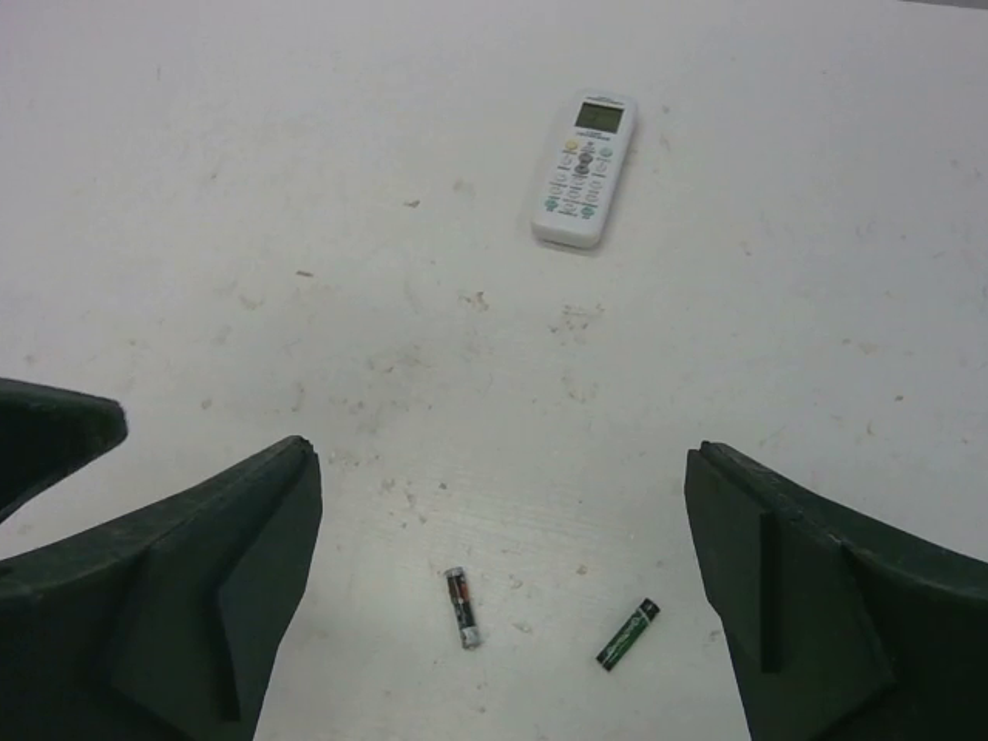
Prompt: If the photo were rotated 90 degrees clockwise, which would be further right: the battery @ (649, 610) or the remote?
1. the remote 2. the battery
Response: 1

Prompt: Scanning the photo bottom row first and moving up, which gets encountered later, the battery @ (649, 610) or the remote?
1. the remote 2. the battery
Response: 1

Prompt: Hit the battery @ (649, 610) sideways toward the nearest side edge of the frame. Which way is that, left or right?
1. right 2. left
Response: 1

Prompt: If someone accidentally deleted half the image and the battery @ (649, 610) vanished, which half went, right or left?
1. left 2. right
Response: 2

